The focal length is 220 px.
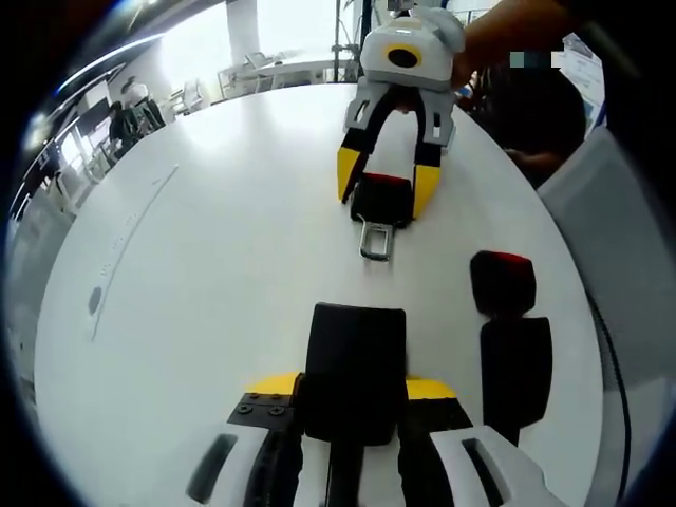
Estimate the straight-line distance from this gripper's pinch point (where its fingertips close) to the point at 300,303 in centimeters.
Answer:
6.1

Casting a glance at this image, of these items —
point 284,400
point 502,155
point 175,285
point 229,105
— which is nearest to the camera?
point 284,400

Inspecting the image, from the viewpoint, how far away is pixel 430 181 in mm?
166

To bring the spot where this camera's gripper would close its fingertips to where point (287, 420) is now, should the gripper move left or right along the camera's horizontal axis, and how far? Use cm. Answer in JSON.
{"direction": "left", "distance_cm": 2.5}

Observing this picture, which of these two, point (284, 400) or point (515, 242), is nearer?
point (284, 400)

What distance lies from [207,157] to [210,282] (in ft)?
0.78

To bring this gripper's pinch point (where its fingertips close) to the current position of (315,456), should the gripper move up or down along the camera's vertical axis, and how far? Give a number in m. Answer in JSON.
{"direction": "down", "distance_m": 0.050}

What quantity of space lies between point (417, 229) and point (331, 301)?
0.10 metres

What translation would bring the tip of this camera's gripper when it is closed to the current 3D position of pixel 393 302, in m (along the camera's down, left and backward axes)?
(-0.038, -0.026, -0.032)

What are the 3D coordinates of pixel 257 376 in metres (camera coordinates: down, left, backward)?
(0.066, 0.058, -0.121)

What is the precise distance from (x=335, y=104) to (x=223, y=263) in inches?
15.20

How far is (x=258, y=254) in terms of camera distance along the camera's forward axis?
0.550 feet

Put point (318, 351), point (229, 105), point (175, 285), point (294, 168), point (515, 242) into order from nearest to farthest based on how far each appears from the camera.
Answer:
point (318, 351)
point (175, 285)
point (515, 242)
point (294, 168)
point (229, 105)

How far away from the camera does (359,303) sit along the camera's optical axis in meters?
0.15

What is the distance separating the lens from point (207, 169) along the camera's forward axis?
0.24 metres

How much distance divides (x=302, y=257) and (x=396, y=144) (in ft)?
0.68

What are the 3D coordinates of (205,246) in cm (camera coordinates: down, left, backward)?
(-2.3, 13.1, -17.2)

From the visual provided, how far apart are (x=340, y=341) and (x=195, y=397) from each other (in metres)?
0.12

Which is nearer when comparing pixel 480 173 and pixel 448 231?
pixel 448 231

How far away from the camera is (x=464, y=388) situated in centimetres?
11.7

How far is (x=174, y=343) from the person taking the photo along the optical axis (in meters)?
0.13

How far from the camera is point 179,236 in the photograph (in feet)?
0.59

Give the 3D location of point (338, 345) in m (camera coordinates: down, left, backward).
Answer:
(0.035, 0.005, -0.103)

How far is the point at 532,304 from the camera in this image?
0.12 m

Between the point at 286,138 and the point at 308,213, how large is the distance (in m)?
0.17

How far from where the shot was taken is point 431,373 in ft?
0.41
